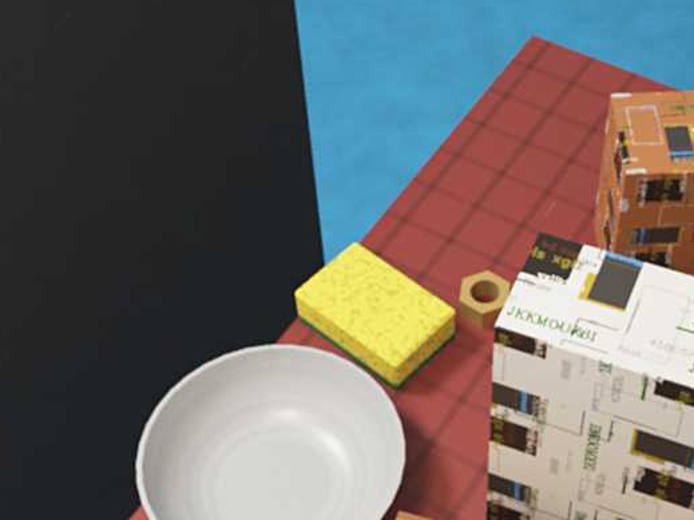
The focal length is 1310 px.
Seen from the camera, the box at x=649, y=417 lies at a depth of 620mm.
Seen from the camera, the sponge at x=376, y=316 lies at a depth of 844mm.
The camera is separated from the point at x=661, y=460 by 642mm.
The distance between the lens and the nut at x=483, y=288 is 882mm.
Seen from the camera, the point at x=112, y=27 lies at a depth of 1006mm.
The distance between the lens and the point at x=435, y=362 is 855mm.
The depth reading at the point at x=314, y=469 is 804mm.
